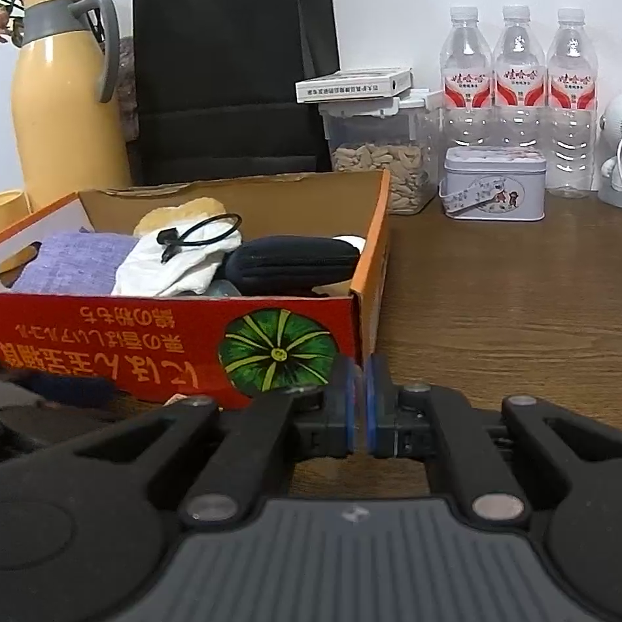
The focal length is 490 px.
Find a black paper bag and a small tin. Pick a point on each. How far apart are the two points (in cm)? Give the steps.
Black paper bag: at (234, 23), depth ≈ 49.8 cm
Small tin: at (488, 183), depth ≈ 46.5 cm
Difference across the image ≈ 33.0 cm
Depth difference = 49.8 − 46.5 = 3.3 cm
Total distance = √(difference across the image² + depth difference²) = √(33.0² + 3.3²) = 33.2 cm
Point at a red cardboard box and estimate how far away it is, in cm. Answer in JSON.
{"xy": [161, 348], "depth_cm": 22.4}
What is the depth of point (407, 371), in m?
0.263
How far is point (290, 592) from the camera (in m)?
0.041
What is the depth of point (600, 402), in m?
0.220
